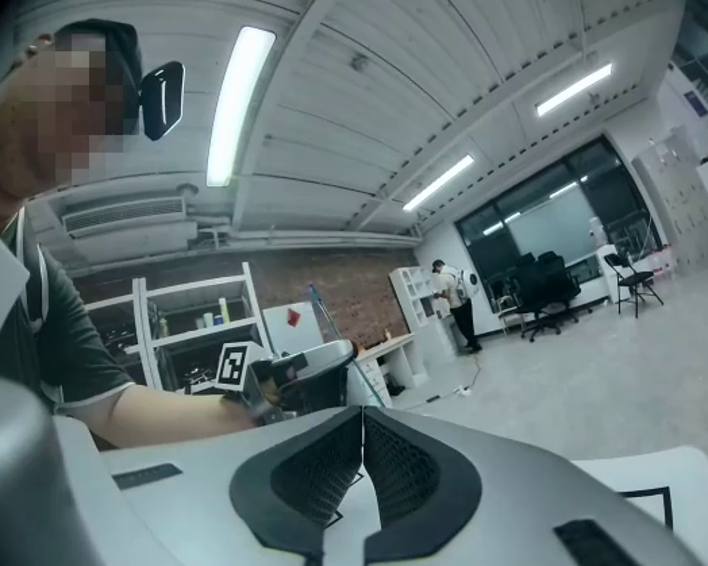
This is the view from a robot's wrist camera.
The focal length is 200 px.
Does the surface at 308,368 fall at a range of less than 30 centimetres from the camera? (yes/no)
yes
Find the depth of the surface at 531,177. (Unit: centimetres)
305.7 centimetres
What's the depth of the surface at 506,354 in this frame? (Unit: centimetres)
233.3 centimetres
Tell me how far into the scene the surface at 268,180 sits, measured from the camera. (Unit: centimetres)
218.8 centimetres
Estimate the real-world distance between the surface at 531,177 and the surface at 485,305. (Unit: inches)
113.0 inches
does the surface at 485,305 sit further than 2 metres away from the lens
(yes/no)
yes
